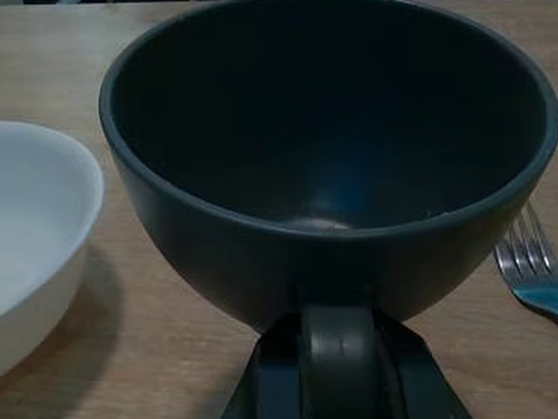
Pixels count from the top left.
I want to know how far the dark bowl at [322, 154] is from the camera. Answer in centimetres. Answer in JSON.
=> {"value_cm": 16.9}
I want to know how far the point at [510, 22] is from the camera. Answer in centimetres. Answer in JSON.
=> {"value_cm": 44.8}
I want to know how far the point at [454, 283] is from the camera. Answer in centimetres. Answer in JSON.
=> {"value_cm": 11.0}
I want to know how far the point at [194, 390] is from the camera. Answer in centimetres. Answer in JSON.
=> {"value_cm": 18.8}
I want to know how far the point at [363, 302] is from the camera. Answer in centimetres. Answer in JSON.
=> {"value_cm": 10.1}
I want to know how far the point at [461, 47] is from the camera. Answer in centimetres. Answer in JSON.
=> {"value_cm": 14.3}
